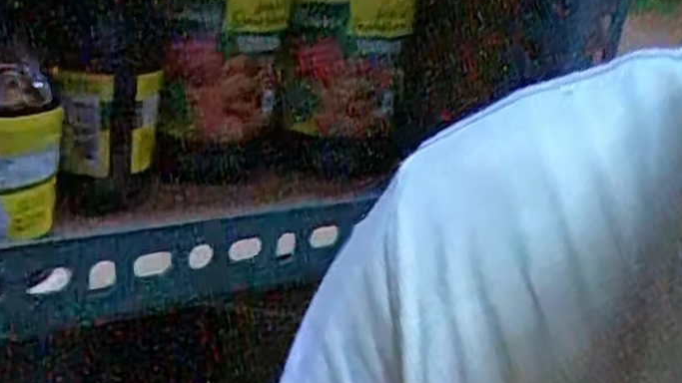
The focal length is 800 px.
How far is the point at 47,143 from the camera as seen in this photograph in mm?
265

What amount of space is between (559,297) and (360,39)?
0.834 ft

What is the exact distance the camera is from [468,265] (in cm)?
19.1

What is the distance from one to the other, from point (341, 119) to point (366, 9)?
0.197ft

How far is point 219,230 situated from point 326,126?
0.450 ft

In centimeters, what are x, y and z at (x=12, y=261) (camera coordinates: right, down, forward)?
(-10.9, 2.3, 26.3)

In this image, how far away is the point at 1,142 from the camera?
9.96 inches

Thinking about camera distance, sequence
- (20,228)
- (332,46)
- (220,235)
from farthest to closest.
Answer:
(332,46) > (220,235) > (20,228)

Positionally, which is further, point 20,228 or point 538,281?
point 20,228

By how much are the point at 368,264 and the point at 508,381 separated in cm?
5.1

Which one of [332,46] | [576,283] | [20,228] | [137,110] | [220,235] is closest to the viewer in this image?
[576,283]

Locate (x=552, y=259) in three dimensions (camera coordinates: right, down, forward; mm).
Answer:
(49, 16, 183)

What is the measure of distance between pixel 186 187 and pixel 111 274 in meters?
0.103

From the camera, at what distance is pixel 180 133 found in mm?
370

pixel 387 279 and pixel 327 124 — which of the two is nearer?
pixel 387 279

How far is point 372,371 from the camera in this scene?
20.7 cm

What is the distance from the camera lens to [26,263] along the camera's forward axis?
10.46 inches

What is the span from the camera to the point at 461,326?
0.611 feet

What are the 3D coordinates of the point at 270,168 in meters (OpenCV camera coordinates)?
(-0.037, -0.012, 0.416)

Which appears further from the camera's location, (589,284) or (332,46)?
(332,46)

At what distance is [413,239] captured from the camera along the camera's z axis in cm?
20.5

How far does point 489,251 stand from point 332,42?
23.5 centimetres

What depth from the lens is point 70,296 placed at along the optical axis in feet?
0.933
